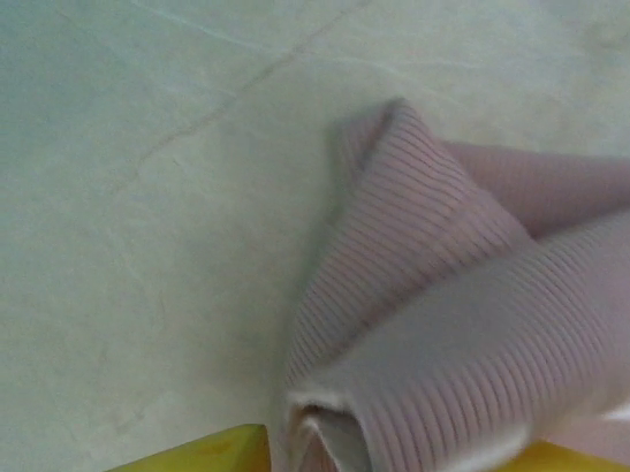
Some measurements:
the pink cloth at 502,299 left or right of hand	right
